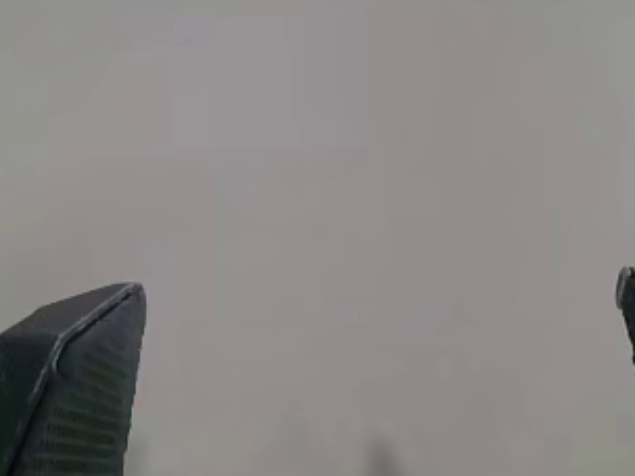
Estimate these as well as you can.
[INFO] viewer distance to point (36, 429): 68 mm
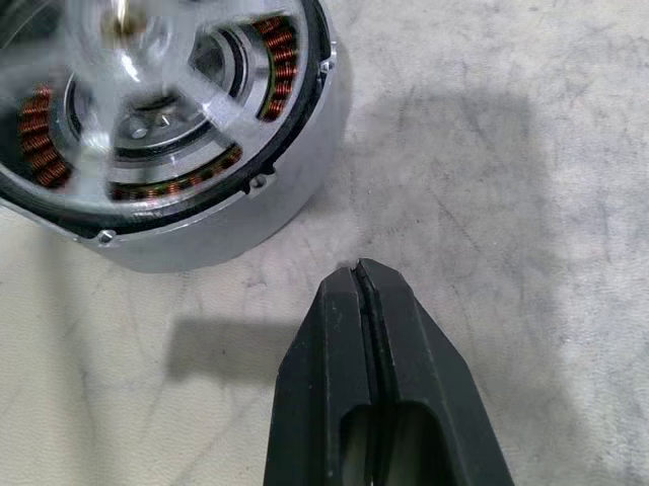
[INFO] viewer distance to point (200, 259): 111 mm
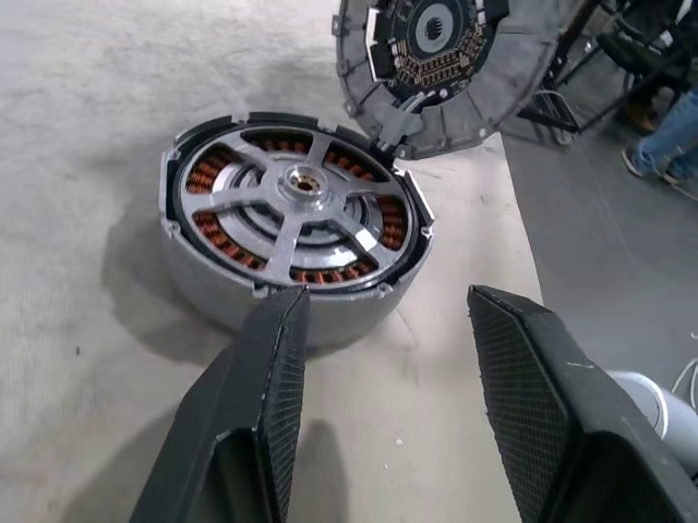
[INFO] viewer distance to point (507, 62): 131 mm
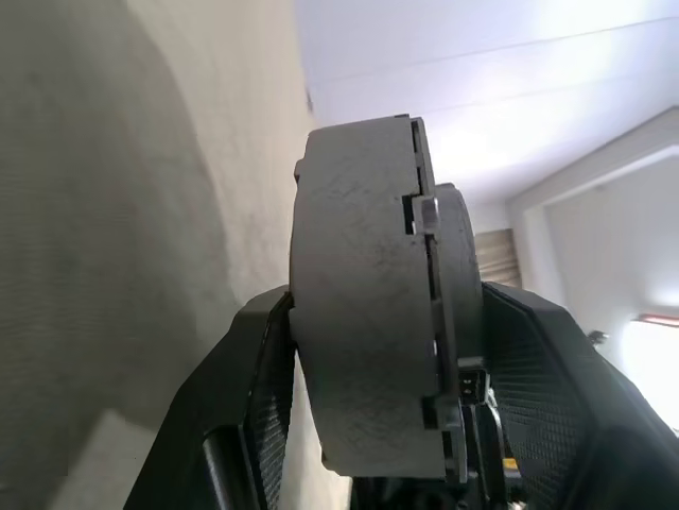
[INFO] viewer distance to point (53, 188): 82 mm
